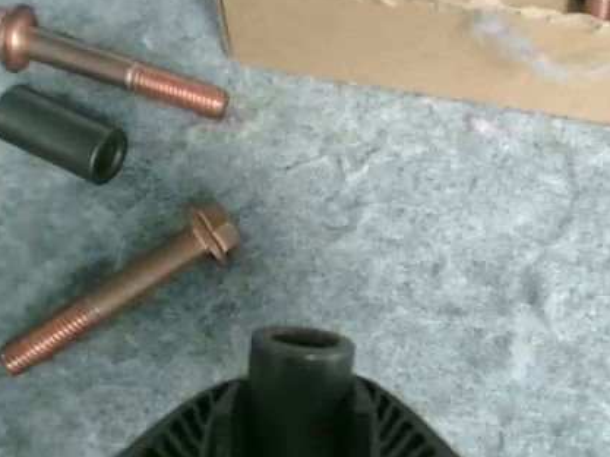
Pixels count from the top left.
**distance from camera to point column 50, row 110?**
About 0.197 m

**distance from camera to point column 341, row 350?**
About 0.123 m

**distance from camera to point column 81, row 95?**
About 0.214 m

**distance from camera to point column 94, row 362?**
About 0.190 m

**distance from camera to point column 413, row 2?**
About 0.172 m

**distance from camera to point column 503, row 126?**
About 0.214 m

